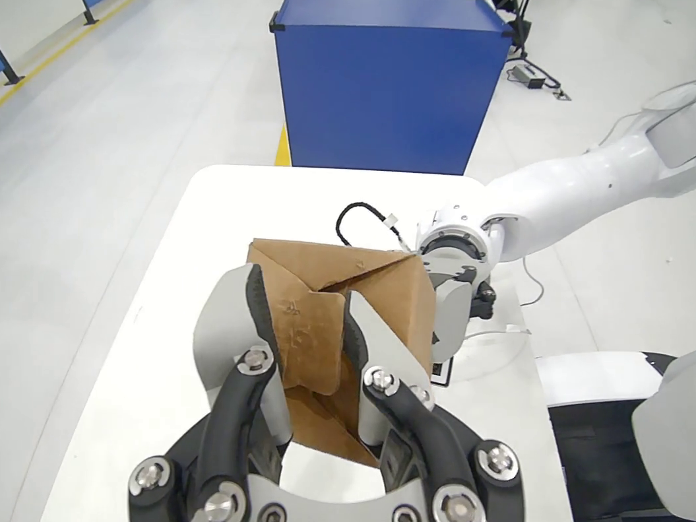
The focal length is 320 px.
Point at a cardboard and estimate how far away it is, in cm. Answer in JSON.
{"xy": [307, 278], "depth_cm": 14.3}
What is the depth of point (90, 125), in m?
1.983
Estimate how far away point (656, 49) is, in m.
2.881
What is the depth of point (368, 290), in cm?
14.0
